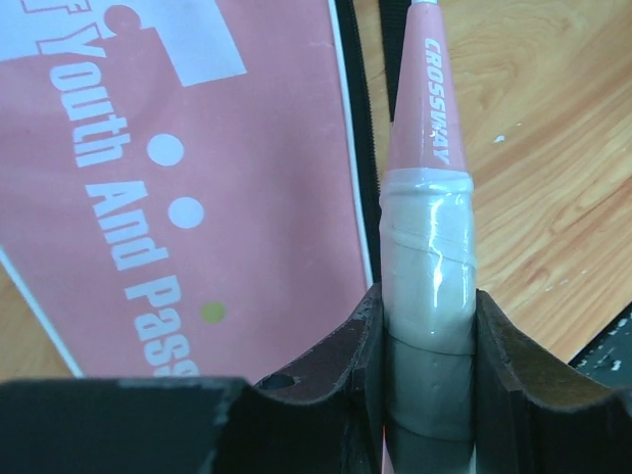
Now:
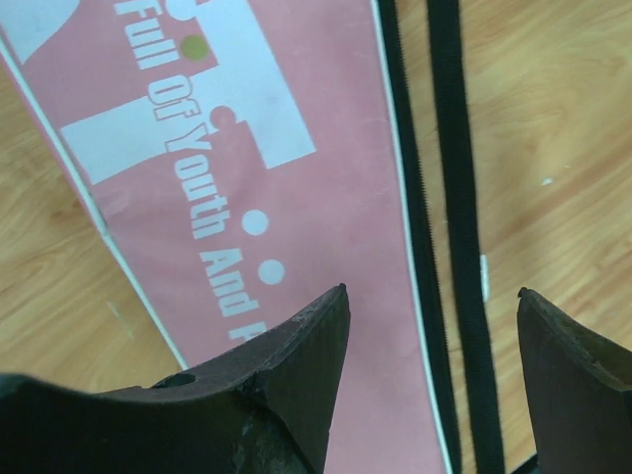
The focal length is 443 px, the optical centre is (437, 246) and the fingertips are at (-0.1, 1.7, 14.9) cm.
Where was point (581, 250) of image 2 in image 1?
[535, 213]
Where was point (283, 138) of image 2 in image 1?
[204, 53]
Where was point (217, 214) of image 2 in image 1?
[113, 137]
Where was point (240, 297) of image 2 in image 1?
[142, 244]
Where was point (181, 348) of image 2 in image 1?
[53, 316]
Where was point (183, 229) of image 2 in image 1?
[61, 154]
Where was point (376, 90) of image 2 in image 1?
[318, 10]
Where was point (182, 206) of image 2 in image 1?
[60, 126]
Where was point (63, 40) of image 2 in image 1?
out of view
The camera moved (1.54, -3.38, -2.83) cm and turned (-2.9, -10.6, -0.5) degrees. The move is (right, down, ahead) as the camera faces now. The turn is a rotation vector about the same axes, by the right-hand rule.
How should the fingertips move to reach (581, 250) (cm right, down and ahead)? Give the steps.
Match in image 1: (535, 213)
Lens distortion: small
Corrected for the turn = (535, 213) rotated by (2.9, 10.6, 0.5) degrees = (627, 189)
Disparity in y = 189 - 250 = -61 px
Pixels from centre = 189 - 246 = -57 px
Depth = (focal length * move down - pixels from centre * move ahead) / disparity = (443 * (-3.38) - (-57) * (-2.83)) / (-61) = (-1497.34 - 161.31) / (-61) = -1658.65 / (-61) = 27.2 cm
Right of the camera = (x - centre x) * depth / focal length = (581 - 437) * 27.2 / 443 = 8.8 cm
Down from the camera = (y - centre y) * depth / focal length = (250 - 246) * 27.2 / 443 = 0.2 cm
From the fingertips = (right, down, depth) - fingertips = (8.8, 0.2, 27.2) - (-0.1, 1.7, 14.9) = (8.9, -1.5, 12.3) cm
If I closed now, would that point be between the fingertips? no
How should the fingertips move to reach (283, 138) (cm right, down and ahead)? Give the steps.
Match in image 1: (204, 53)
Lens distortion: small
Corrected for the turn = (204, 53) rotated by (2.9, 10.6, 0.5) degrees = (298, 40)
Disparity in y = 40 - 138 = -98 px
Pixels from centre = 40 - 246 = -206 px
Depth = (focal length * move down - pixels from centre * move ahead) / disparity = (443 * (-3.38) - (-206) * (-2.83)) / (-98) = (-1497.34 - 582.98) / (-98) = -2080.32 / (-98) = 21.2 cm
Right of the camera = (x - centre x) * depth / focal length = (283 - 437) * 21.2 / 443 = -7.4 cm
Down from the camera = (y - centre y) * depth / focal length = (138 - 246) * 21.2 / 443 = -5.2 cm
From the fingertips = (right, down, depth) - fingertips = (-7.4, -5.2, 21.2) - (-0.1, 1.7, 14.9) = (-7.3, -6.9, 6.3) cm
If I closed now, would that point be between the fingertips? no
